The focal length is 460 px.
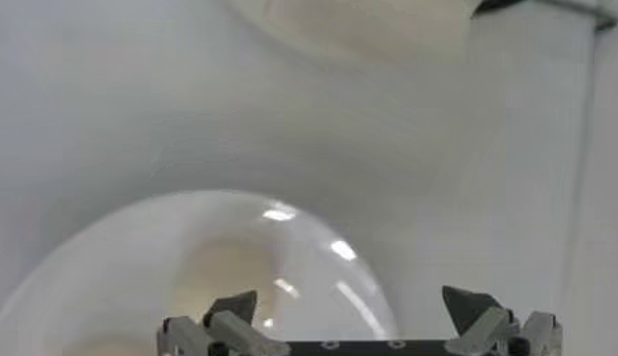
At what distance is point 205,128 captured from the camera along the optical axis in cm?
37.4

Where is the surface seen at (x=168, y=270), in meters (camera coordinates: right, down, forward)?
(-0.108, 0.072, 0.354)

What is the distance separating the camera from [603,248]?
1.532ft

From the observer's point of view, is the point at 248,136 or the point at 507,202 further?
the point at 507,202

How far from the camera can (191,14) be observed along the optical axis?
0.38 m

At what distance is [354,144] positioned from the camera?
1.344 feet

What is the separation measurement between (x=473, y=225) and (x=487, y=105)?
4.76 inches

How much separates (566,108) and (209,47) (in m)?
0.38

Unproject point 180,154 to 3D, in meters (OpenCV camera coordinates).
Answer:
(-0.101, -0.018, 0.367)

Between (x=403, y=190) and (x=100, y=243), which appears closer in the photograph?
(x=100, y=243)

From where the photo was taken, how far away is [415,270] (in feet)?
1.39

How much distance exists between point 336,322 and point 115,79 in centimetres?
26.6

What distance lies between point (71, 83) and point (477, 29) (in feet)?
1.21

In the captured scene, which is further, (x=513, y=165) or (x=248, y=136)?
(x=513, y=165)

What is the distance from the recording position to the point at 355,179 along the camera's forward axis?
0.41m

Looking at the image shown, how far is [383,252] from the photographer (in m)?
0.41

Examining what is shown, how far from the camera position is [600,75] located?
490 mm

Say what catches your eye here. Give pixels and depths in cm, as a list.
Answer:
- plate (38, 305): 32.6 cm
